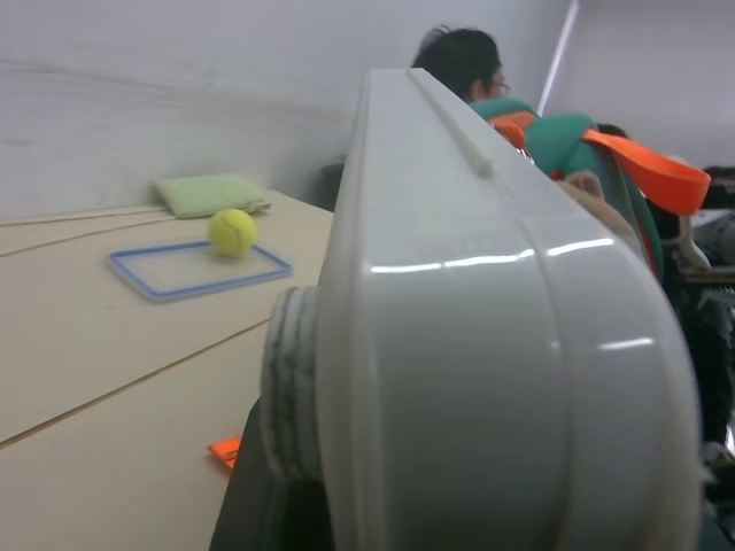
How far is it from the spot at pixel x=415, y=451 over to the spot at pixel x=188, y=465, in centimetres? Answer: 27.5 cm
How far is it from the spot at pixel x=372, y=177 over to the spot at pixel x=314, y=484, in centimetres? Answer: 5.4 cm
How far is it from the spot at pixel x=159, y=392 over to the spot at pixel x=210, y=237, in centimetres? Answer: 30.3 cm
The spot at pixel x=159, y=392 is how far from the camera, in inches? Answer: 13.1 in
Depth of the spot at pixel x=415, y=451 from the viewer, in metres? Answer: 0.050 m
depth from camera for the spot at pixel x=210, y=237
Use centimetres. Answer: 59.7 cm
